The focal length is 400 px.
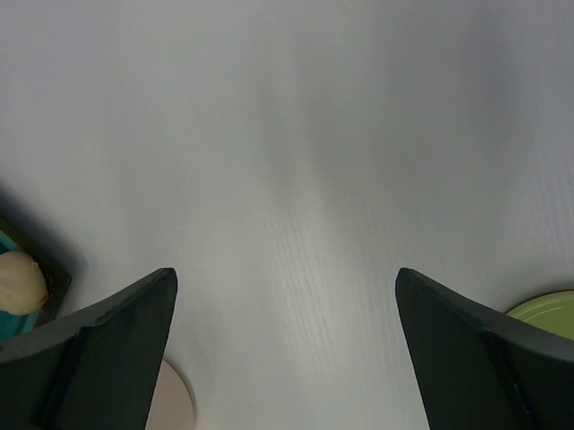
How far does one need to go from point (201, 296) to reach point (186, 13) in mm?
212

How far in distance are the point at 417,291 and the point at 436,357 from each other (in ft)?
0.075

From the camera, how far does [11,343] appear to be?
0.261 ft

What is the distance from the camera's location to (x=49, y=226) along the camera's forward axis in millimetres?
365

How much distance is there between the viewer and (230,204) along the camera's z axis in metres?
0.295

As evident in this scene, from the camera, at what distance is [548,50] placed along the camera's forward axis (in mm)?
212

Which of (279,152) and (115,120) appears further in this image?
(115,120)

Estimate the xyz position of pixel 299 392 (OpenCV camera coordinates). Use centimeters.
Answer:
(0.9, 13.8, 30.3)

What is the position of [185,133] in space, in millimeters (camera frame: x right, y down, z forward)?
(-76, -61, 298)

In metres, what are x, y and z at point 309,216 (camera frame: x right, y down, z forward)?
(0.015, 0.001, 0.275)

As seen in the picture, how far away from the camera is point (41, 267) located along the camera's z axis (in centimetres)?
34.9

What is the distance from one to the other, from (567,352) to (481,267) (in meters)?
0.187

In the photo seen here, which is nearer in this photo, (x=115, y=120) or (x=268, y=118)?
(x=268, y=118)

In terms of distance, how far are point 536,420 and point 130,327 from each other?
0.095 m

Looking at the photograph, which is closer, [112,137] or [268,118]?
[268,118]

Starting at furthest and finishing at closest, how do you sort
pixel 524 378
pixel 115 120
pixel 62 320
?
pixel 115 120 > pixel 62 320 > pixel 524 378

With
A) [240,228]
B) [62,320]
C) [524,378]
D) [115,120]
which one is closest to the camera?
[524,378]

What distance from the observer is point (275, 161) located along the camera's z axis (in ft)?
0.908

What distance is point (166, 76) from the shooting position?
0.971ft

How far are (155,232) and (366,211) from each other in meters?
0.173

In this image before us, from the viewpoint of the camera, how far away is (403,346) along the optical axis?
0.878 feet

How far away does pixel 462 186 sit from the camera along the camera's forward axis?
237mm

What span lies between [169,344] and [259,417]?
98 millimetres
